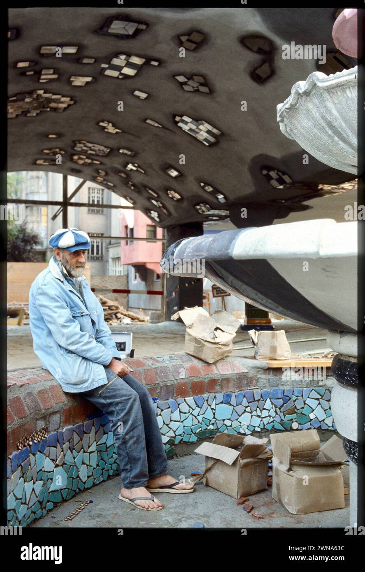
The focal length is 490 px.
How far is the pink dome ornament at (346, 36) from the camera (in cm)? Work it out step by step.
Endpoints: (346, 8), (346, 55)
True size ≈ 20.5 cm
Size in pixels = 55 - 8 = 47 px
Distance = focal length · true size / size in pixels = 490 · 20.5 / 47 = 213.7 cm
